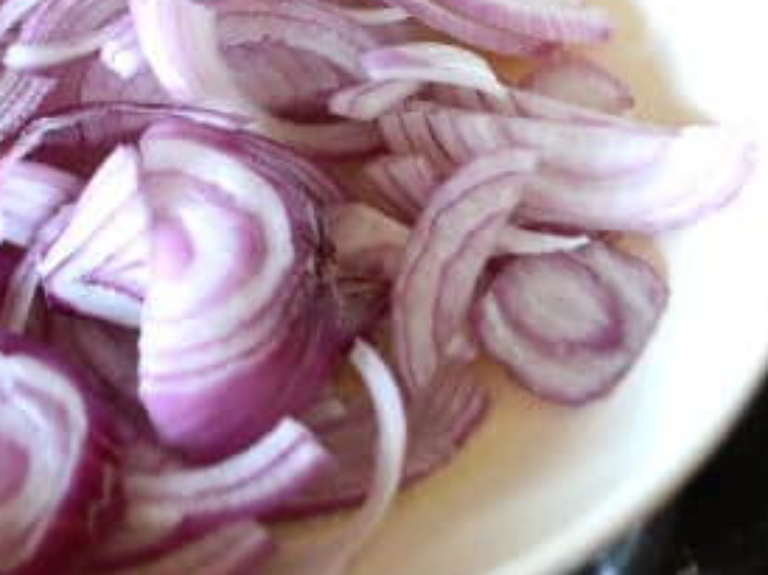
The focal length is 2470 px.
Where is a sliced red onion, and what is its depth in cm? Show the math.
Position in the image: (595, 164)
Edges: (382, 133), (741, 186)
Size in pixels = √((741 - 382)² + (186 - 133)²) = 363 px
Real size ≈ 7.0 cm
Distance = focal length × real size / size in pixels = 2470 × 7.0 / 363 = 47.6 cm
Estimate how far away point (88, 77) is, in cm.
50.3
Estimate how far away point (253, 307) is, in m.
0.45
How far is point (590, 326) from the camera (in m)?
0.46
